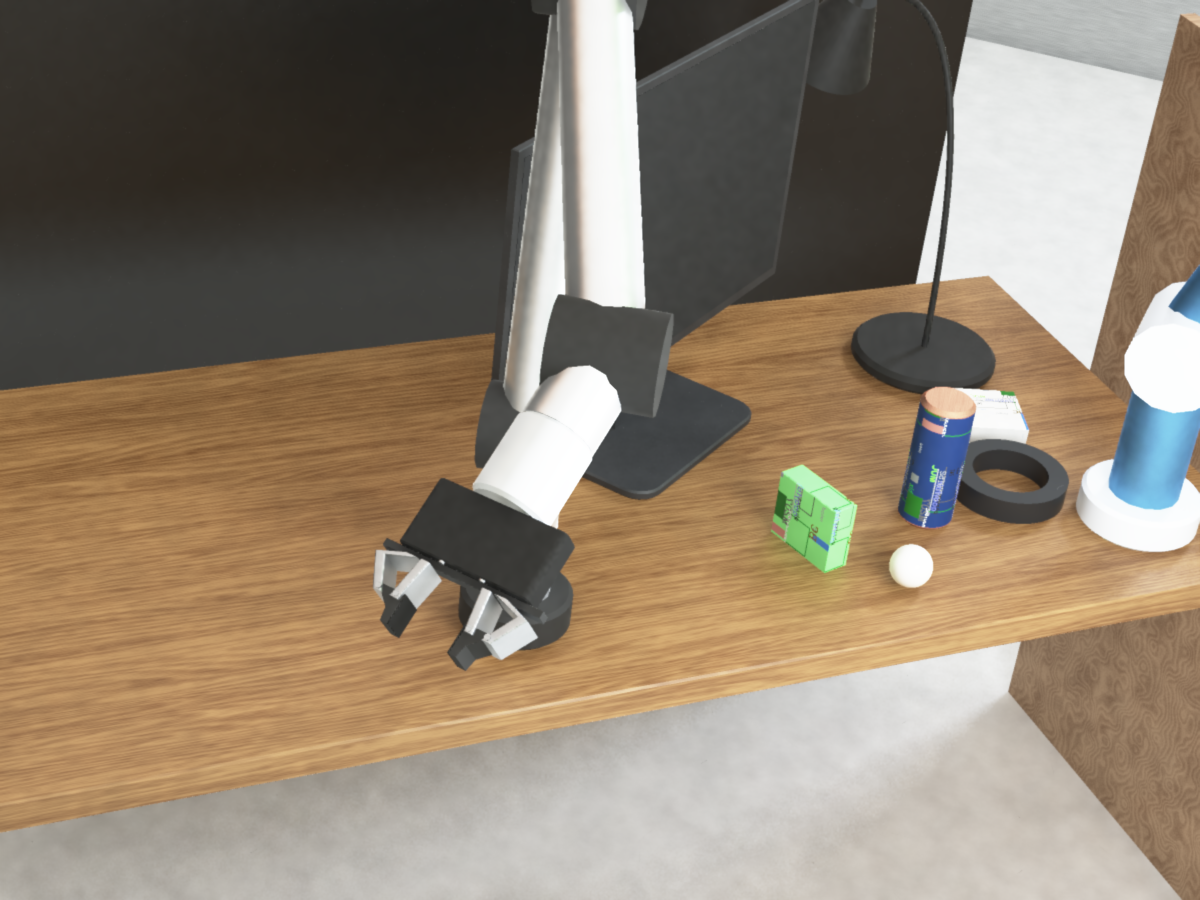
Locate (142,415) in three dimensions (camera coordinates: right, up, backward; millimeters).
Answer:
(-447, 34, -2215)

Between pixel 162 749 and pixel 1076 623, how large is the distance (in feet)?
2.798

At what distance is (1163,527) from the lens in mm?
2174

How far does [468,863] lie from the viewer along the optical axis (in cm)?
270.4

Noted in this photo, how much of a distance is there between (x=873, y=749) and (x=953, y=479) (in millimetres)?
880

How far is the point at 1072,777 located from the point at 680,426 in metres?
0.968

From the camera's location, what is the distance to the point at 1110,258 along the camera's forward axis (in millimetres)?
4223

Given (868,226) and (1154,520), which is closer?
(1154,520)

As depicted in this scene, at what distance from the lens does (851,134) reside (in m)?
2.661

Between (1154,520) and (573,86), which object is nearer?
(573,86)

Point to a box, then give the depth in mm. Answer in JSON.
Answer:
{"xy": [813, 518], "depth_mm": 2098}

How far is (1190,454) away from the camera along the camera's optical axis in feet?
7.142

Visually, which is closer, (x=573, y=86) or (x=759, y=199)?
(x=573, y=86)

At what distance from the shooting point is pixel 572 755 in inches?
113.66

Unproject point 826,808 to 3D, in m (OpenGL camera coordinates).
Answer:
(0.285, -0.451, -2.851)

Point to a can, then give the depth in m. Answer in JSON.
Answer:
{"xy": [936, 457], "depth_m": 2.137}

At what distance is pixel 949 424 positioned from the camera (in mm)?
2116

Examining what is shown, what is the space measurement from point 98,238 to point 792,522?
79.4 centimetres

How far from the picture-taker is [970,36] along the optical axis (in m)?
5.074
